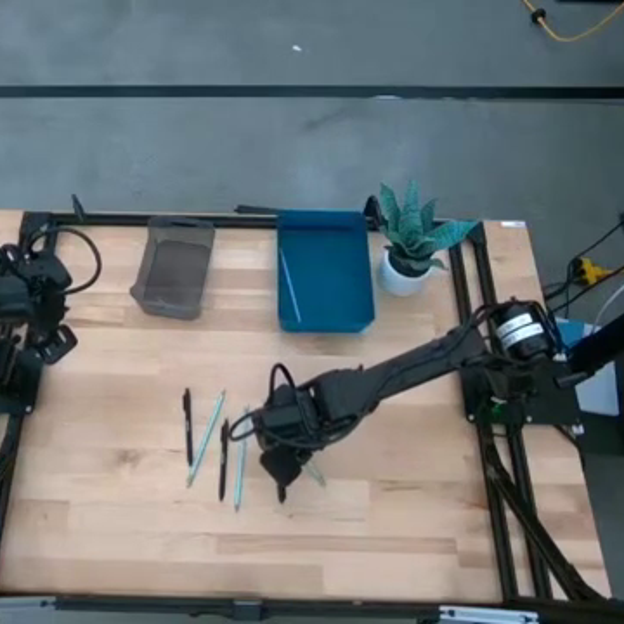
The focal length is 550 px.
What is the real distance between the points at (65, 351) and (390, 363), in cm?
43.2
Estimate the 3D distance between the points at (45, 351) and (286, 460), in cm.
40.1
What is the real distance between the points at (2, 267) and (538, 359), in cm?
71.3
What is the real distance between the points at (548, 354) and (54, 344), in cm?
63.4
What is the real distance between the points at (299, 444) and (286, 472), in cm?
5.1
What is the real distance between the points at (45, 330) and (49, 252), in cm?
10.7
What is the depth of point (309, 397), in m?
0.786
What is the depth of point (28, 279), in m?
0.622
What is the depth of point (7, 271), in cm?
77.7
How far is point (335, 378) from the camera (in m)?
0.744
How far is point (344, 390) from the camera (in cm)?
73.4
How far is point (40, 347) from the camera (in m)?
0.751
